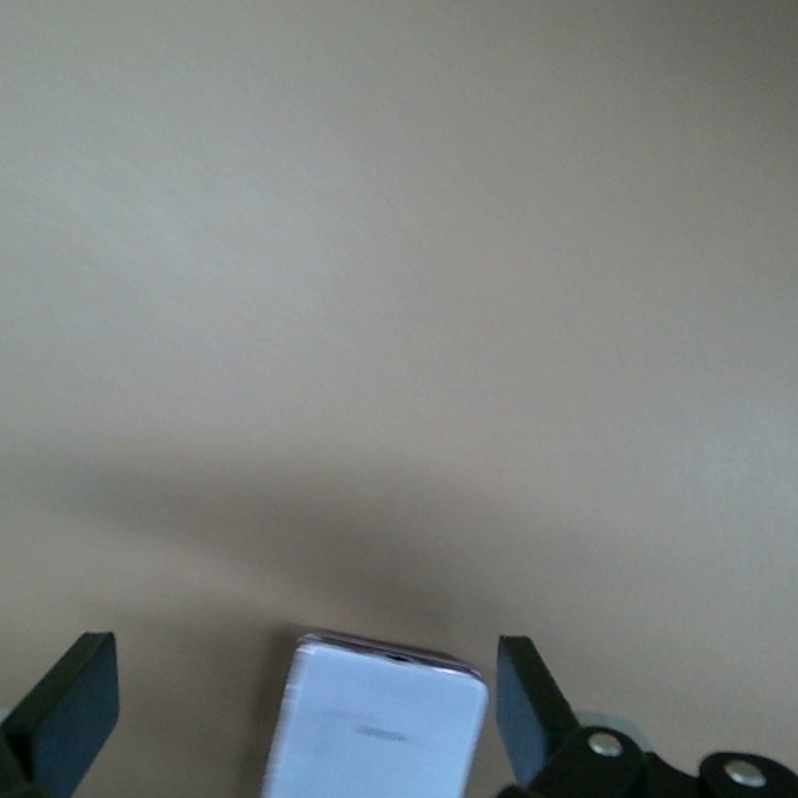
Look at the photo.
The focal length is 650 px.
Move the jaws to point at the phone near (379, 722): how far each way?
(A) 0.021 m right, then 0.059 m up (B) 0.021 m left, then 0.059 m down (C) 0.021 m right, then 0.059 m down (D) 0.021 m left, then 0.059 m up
(C) 0.021 m right, then 0.059 m down

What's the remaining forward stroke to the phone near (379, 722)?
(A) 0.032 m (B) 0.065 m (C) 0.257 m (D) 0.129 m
(B) 0.065 m

